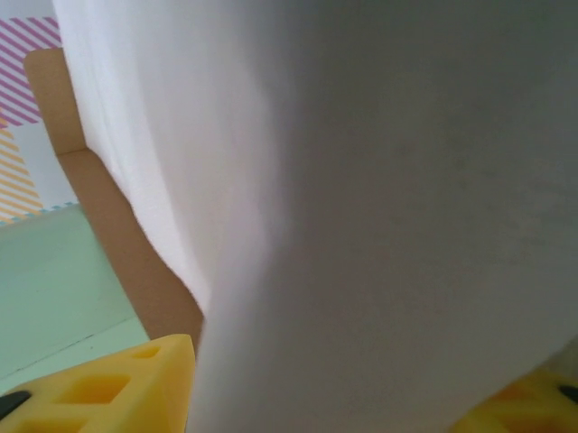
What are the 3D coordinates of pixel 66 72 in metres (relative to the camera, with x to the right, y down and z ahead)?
(-0.125, -0.083, 0.200)

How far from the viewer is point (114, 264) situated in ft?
0.542

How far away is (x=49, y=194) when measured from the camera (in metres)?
0.371

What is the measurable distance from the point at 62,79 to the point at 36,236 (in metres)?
0.092

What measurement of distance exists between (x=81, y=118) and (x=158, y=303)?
13.3 cm

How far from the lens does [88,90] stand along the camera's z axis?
0.176 meters

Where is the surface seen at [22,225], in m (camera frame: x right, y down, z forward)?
(-0.137, 0.004, 0.184)

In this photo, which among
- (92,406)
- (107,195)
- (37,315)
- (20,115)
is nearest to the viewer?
(92,406)

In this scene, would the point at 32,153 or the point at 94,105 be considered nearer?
the point at 94,105

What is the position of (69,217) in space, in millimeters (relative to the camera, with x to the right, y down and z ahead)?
(-114, 0, 188)

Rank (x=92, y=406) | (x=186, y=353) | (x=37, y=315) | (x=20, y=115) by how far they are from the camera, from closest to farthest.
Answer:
(x=92, y=406) < (x=186, y=353) < (x=37, y=315) < (x=20, y=115)

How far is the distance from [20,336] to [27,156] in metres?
0.264

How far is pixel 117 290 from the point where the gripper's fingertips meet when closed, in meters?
0.118

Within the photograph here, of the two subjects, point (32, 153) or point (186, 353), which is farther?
point (32, 153)

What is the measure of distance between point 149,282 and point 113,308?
0.033 m

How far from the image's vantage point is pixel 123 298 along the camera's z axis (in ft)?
0.578

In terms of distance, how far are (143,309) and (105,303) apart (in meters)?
0.037

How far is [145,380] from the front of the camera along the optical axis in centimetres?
6.6

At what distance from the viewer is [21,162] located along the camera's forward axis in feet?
1.135

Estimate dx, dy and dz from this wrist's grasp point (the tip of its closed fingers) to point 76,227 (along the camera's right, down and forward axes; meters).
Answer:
(-0.109, -0.030, 0.089)

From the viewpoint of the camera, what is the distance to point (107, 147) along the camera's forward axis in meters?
0.188

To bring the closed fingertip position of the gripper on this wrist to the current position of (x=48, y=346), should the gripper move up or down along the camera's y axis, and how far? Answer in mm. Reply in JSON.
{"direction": "down", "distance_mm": 24}

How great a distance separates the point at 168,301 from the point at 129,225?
55 millimetres

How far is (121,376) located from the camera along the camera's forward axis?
0.069m

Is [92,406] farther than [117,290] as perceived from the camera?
No

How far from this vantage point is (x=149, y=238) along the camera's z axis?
0.172m

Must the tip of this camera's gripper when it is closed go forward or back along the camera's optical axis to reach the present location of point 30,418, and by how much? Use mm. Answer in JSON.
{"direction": "back", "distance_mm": 37}
